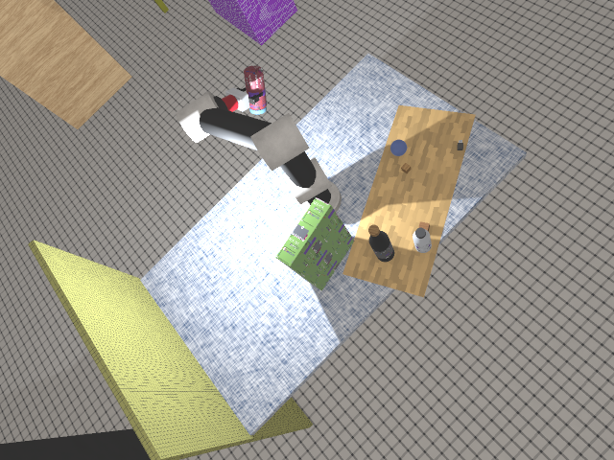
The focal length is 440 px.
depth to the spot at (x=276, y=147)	113 centimetres
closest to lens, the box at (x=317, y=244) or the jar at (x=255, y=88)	the box
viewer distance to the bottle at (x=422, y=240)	130 centimetres
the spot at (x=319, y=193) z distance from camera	141 centimetres
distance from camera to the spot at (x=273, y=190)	164 centimetres
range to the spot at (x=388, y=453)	182 centimetres
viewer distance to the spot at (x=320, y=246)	127 centimetres
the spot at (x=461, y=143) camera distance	147 centimetres
